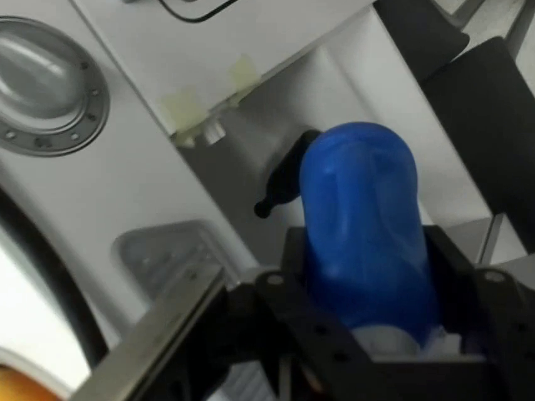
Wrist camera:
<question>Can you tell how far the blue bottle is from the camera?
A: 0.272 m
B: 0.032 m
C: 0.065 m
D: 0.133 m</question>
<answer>D</answer>
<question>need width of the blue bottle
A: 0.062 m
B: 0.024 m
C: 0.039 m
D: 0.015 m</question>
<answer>C</answer>
